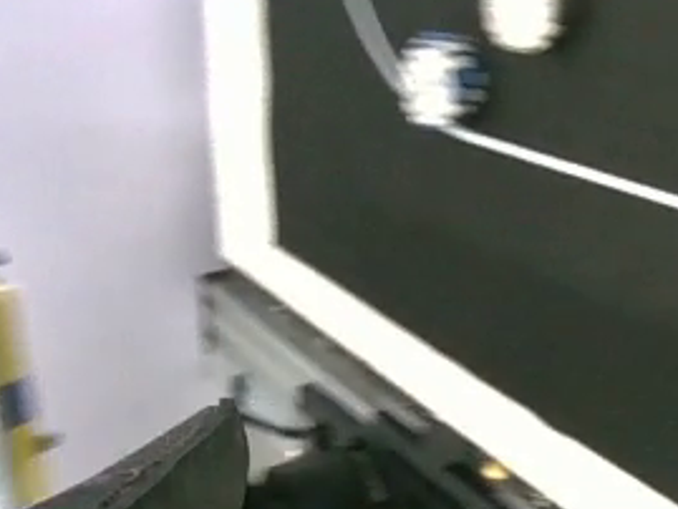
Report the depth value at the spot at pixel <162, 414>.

87.5 cm.

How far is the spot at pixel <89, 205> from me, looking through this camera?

79.5 cm.

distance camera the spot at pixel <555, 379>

43.8 cm.

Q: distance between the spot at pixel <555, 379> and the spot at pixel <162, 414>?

50.7 cm.

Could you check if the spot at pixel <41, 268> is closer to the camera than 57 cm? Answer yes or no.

No.

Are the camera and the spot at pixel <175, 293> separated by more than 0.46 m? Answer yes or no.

Yes.

